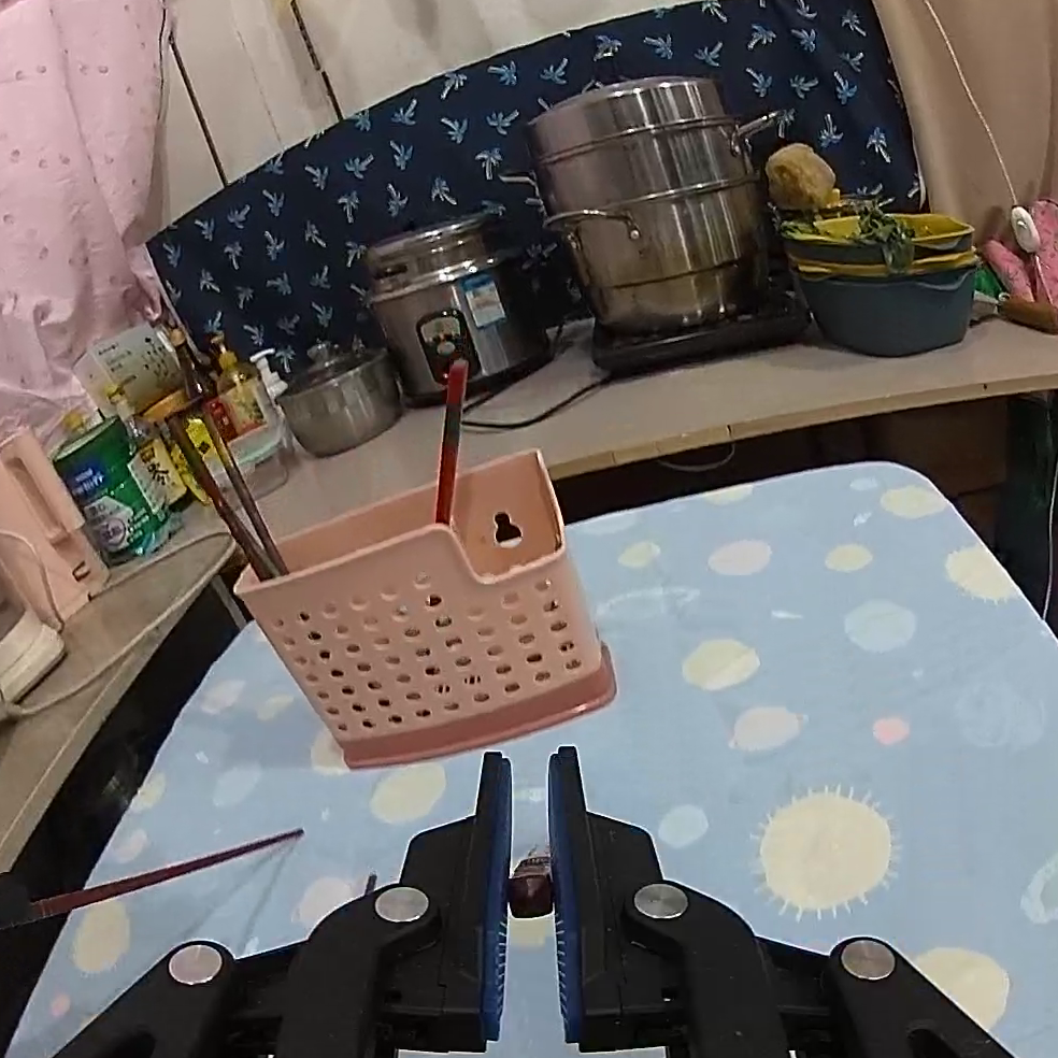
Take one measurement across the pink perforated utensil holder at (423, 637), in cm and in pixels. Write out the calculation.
Actual span: about 15.9 cm
Opposite edges: (380, 501), (469, 748)
Span in pixels = sqrt((469 - 380)^2 + (748 - 501)^2) = 263 px
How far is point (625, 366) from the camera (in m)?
0.789
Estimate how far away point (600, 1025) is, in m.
0.061
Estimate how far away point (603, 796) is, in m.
0.339
